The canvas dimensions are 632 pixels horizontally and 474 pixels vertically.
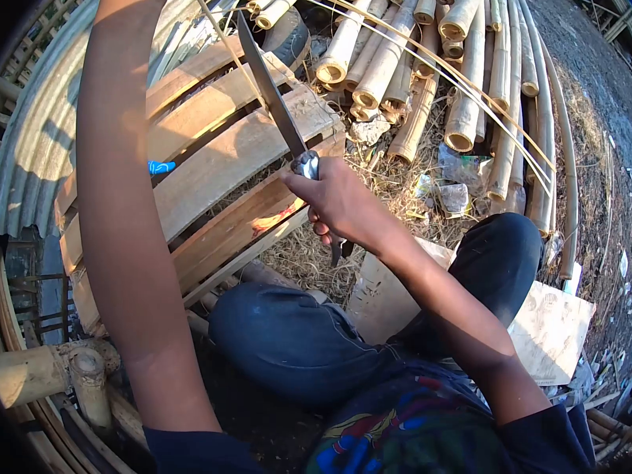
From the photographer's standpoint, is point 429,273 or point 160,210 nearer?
point 429,273

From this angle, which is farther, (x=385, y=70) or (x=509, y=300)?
(x=385, y=70)

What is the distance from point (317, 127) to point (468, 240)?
301mm

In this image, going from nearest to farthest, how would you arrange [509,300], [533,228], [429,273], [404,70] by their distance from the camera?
1. [429,273]
2. [533,228]
3. [509,300]
4. [404,70]

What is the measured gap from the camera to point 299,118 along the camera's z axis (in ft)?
0.99

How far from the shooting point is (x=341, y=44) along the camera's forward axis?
0.44 metres

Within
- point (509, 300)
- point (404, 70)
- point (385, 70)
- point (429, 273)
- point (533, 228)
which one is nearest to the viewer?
point (429, 273)

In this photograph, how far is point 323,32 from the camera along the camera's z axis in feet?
2.29

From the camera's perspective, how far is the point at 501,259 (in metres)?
0.28

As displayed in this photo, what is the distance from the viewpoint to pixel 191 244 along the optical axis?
1.017ft

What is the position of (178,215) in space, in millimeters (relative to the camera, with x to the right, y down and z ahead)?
(-184, -27, 286)

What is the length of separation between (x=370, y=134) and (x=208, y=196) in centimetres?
54.3

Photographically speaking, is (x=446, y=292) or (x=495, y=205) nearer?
(x=446, y=292)

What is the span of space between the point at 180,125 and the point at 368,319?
0.66 m

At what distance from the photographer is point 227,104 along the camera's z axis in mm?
317

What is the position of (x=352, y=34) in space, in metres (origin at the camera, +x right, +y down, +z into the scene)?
(0.083, -0.532, 0.466)

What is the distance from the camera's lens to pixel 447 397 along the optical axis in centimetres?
27.7

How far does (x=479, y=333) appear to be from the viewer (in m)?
0.20

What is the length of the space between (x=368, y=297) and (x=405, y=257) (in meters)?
0.48

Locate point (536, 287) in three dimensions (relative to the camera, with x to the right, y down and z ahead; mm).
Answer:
(794, 190, 591)

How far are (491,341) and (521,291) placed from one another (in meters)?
0.16

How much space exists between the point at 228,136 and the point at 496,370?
0.46 m

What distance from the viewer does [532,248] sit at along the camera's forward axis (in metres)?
0.25
